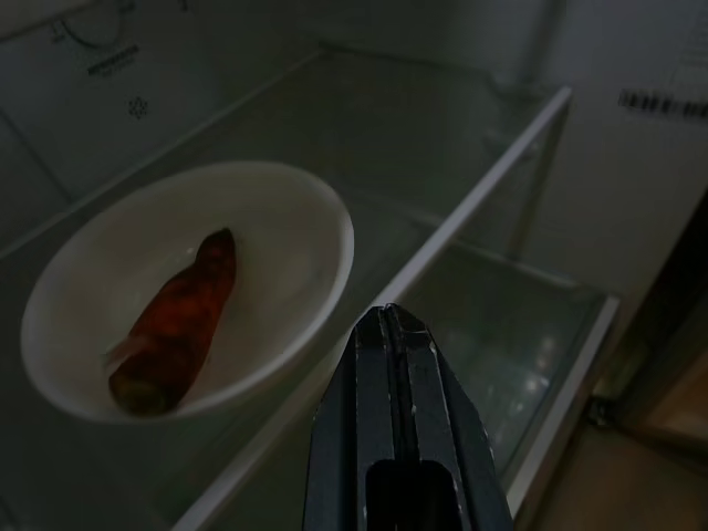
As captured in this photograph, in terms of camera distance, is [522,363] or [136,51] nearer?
[136,51]

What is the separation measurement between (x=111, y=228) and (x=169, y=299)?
0.306 ft

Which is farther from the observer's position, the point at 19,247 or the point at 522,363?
the point at 522,363

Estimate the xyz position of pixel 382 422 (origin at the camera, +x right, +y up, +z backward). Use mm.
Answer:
(4, -26, -70)

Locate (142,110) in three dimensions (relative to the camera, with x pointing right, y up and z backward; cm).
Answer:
(-18.2, 12.6, -37.7)

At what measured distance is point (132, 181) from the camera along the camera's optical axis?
1.253ft

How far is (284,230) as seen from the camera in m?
0.25

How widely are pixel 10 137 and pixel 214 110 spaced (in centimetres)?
16.5

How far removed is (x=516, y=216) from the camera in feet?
1.57

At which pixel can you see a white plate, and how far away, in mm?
(278, 237), 255 mm

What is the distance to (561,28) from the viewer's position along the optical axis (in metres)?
0.34

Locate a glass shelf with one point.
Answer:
(477, 184)

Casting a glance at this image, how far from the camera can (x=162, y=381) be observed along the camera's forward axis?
0.16 meters

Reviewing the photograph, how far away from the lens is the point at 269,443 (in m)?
0.18

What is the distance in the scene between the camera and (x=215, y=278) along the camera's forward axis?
209 millimetres

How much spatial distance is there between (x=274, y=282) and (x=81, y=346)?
0.307ft

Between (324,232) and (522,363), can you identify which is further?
(522,363)

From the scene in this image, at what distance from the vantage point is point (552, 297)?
508mm

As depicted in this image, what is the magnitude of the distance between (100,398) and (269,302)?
0.290 ft
